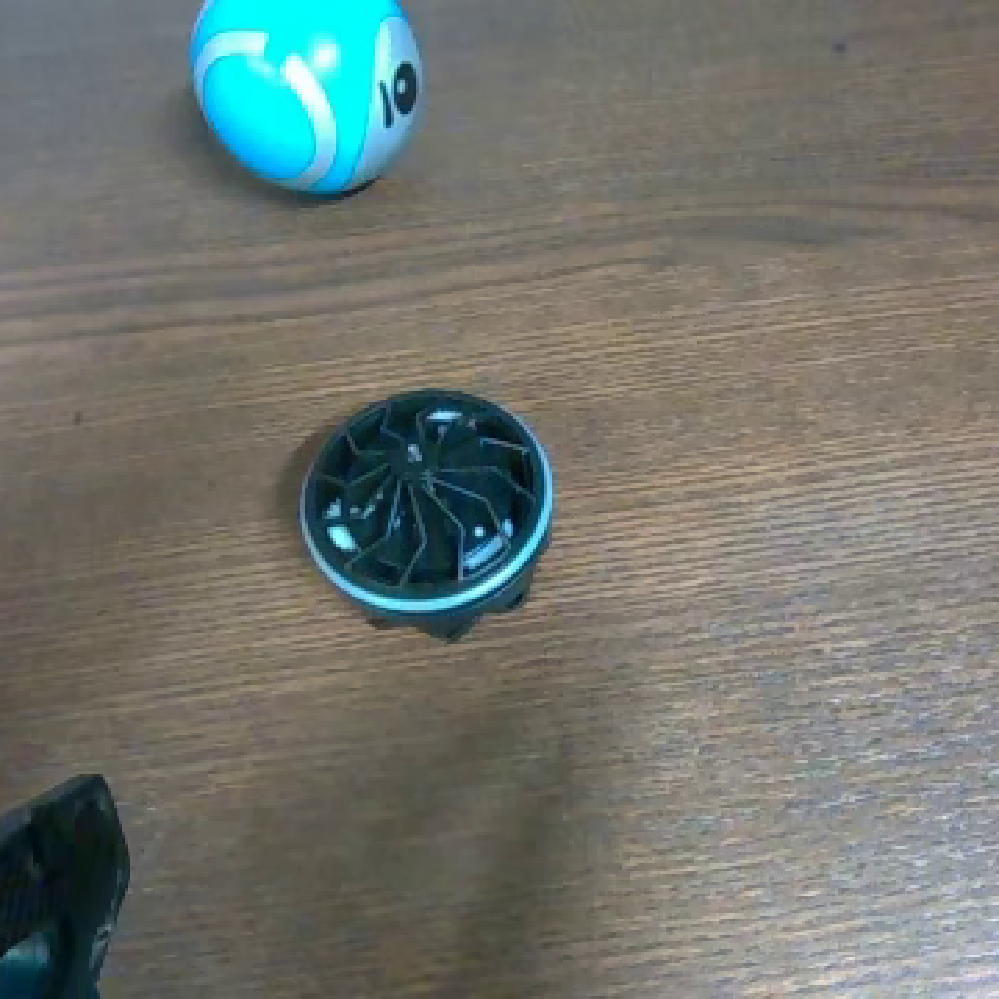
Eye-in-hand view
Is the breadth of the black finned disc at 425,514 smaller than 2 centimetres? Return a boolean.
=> false
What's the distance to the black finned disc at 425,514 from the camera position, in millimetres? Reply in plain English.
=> The camera sees the black finned disc at 425,514 at a depth of 184 millimetres.
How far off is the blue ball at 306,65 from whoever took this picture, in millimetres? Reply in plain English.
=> The blue ball at 306,65 sits 219 millimetres from the camera.
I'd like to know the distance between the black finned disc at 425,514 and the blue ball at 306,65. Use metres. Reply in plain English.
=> Between the black finned disc at 425,514 and the blue ball at 306,65, the distance is 0.119 metres.
